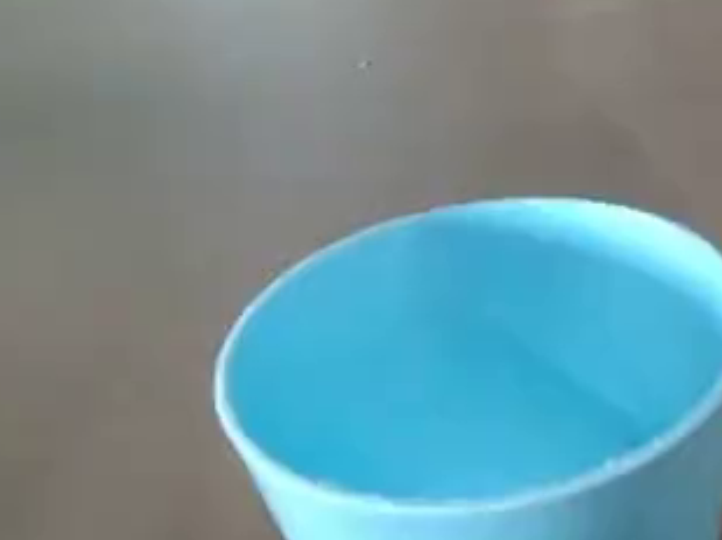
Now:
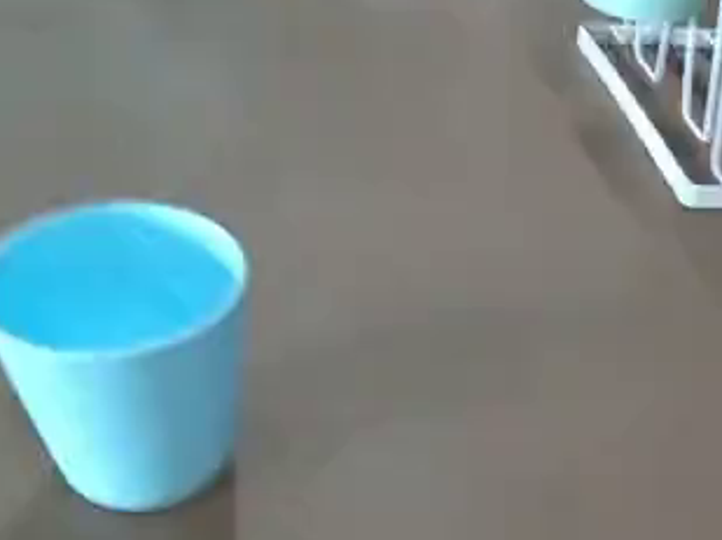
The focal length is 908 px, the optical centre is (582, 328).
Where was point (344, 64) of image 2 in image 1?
[626, 61]
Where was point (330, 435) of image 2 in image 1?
out of view
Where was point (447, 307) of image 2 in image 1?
out of view
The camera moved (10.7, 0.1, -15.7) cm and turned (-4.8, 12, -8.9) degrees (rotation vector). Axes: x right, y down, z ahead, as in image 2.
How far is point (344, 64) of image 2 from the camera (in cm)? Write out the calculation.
In image 1: (626, 61)
Lens distortion: small
Without the rotation = (626, 61) rotated by (4.8, -12, 8.9) degrees = (482, -31)
Parallax in x = 482 - 344 = 138 px
Pixels from centre = 482 - 582 = -100 px
Depth = (focal length × move right - pixels from centre × move ahead) / parallax = (908 × 10.7 - (-100) × (-15.7)) / 138 = (9715.6 - 1570) / 138 = 8145.6 / 138 = 59.0 cm
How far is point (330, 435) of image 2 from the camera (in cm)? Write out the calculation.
In image 1: out of view, so can't triangulate
Estimated depth ≈ 35.2 cm
